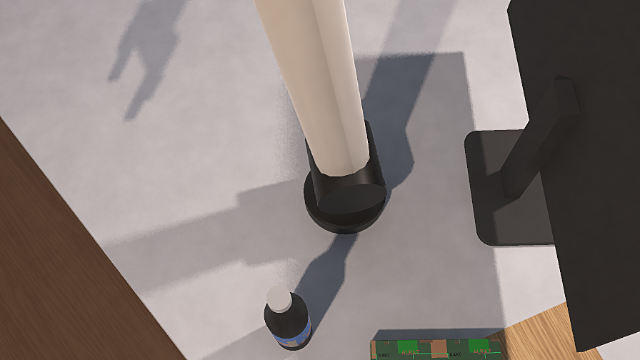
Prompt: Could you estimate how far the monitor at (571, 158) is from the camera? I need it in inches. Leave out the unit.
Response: 29

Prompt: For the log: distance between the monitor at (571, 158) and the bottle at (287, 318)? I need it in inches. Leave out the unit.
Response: 17

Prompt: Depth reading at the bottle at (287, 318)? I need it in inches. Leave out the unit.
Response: 28

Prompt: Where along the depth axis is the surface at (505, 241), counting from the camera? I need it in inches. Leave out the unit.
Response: 36

